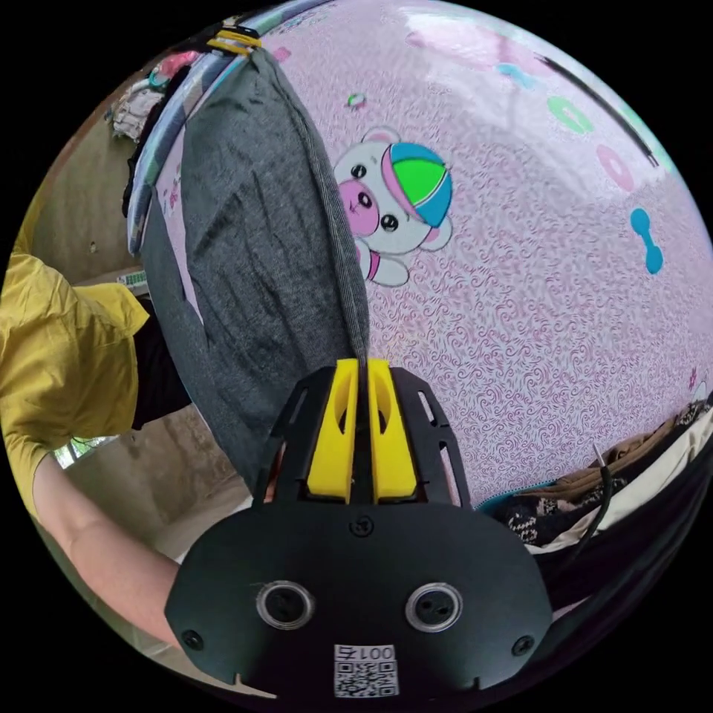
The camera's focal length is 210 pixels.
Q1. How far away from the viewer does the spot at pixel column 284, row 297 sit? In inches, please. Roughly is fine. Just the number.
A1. 8

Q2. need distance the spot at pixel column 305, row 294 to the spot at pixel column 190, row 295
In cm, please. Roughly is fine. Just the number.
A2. 31

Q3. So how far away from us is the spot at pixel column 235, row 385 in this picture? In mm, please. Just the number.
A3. 312

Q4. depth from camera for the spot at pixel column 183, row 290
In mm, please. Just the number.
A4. 330

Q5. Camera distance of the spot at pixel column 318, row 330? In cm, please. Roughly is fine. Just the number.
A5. 21

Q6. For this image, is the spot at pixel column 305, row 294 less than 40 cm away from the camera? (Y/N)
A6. Y

